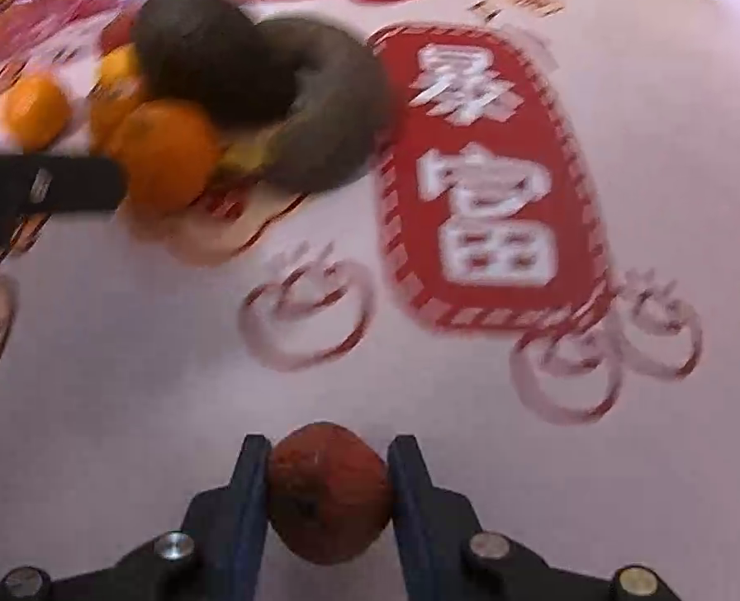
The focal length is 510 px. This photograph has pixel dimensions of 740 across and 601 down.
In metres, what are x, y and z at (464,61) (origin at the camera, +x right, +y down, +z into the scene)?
(0.054, -0.132, 0.254)

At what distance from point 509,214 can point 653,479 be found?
0.11 m

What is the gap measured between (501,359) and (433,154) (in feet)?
0.32

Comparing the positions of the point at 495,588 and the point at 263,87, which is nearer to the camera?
the point at 495,588

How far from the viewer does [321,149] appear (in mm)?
184

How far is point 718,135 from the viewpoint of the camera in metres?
0.24

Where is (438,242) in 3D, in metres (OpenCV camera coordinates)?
(0.026, -0.022, 0.187)

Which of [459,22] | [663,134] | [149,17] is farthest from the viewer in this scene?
[459,22]

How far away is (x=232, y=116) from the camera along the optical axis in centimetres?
20.7

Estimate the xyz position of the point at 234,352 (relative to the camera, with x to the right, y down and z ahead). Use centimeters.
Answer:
(-4.5, 1.7, 16.3)

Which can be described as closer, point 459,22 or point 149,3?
point 149,3

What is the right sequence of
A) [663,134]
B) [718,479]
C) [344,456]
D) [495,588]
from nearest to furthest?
[495,588] → [344,456] → [718,479] → [663,134]

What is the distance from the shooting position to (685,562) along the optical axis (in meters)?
0.12

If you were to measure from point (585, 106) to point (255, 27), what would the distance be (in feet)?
0.56

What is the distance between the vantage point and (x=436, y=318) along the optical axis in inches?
6.72

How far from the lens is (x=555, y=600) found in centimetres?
6.2

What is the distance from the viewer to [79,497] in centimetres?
13.4

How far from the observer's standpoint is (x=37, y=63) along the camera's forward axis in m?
0.27

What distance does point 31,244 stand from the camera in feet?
0.61

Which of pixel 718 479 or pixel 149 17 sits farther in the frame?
pixel 149 17

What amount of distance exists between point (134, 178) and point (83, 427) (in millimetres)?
91

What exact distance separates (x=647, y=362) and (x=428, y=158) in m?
0.12

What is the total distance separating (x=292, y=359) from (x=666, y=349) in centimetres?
13.7
